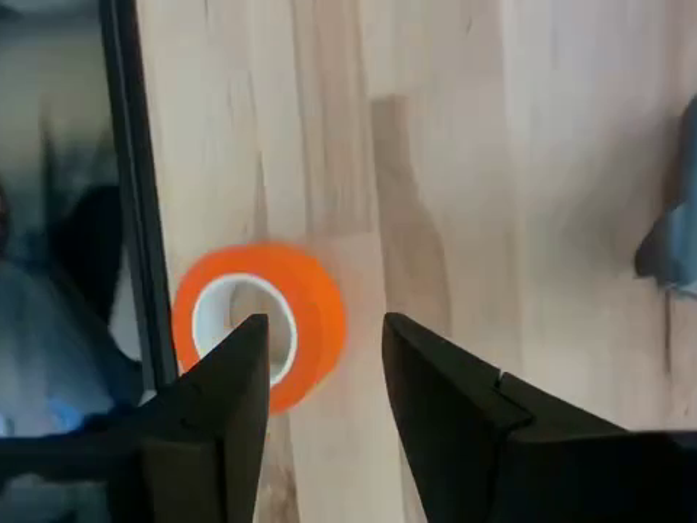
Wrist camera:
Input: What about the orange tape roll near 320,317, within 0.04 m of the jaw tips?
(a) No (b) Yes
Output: (a)
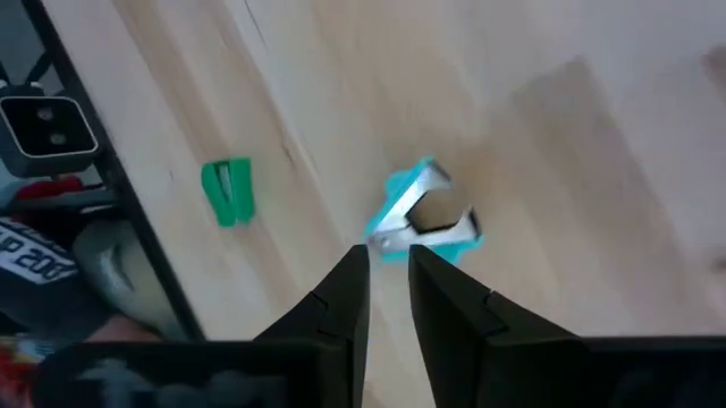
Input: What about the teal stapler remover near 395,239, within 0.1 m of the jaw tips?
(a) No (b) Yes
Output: (b)
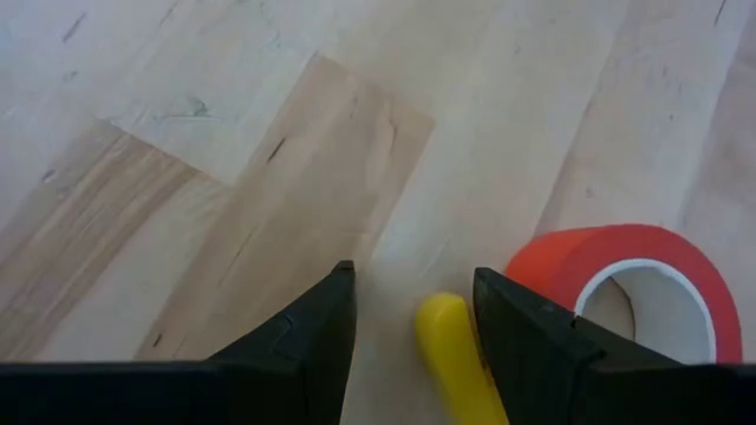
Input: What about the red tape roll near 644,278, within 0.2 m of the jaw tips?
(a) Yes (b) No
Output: (a)
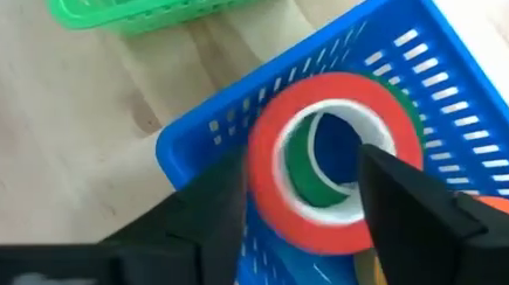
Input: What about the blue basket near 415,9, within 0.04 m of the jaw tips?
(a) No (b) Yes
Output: (a)
